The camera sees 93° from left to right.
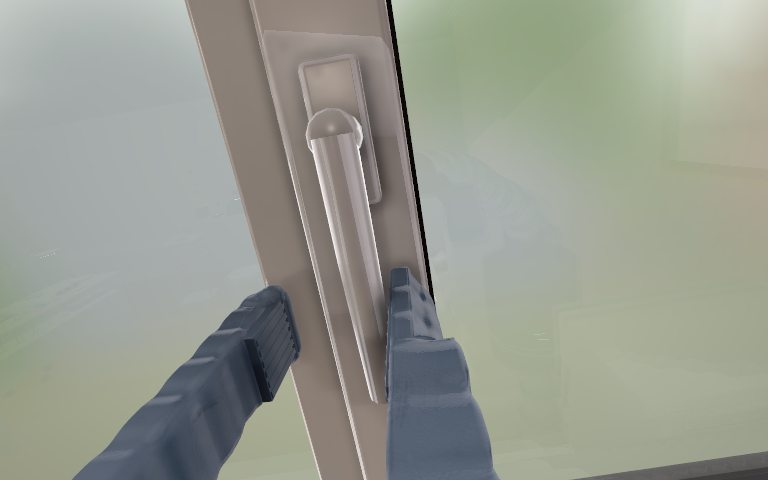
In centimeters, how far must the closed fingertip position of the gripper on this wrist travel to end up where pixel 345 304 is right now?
3.2

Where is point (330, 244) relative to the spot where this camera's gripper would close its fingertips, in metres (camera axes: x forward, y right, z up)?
(0.007, -0.034, 0.029)

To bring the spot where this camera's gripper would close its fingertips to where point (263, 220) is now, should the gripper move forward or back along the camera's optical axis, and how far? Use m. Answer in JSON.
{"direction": "forward", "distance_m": 0.027}

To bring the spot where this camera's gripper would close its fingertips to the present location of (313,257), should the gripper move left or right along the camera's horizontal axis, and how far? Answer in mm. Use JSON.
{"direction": "left", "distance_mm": 43}

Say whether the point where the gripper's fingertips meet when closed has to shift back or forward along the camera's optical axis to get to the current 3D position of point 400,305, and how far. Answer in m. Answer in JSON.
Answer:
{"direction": "back", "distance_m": 0.047}

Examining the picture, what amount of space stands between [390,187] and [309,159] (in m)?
0.043

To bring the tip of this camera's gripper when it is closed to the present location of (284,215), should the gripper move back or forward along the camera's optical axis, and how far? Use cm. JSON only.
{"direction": "forward", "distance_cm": 2.6}

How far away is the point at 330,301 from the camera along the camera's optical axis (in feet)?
0.679

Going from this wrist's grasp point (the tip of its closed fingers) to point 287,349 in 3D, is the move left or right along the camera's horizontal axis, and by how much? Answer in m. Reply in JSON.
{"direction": "left", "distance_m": 0.050}

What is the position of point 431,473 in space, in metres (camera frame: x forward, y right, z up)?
(0.070, 0.009, -0.045)

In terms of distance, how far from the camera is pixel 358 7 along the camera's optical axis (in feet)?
0.547

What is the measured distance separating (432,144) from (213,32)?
0.506 ft

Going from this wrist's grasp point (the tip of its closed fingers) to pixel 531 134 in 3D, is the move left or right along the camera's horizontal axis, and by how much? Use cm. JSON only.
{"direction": "right", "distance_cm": 10.4}

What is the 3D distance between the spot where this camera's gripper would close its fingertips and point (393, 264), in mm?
21

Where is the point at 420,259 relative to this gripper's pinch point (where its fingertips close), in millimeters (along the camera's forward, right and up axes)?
(11, 15, 21)

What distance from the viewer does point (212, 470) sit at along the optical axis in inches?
4.55

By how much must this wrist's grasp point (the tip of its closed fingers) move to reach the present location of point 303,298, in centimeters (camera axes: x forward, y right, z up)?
(4.1, -5.6, -0.6)

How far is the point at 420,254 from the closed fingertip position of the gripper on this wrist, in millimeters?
29

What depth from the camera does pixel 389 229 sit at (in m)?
0.196

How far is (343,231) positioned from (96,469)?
0.096 metres
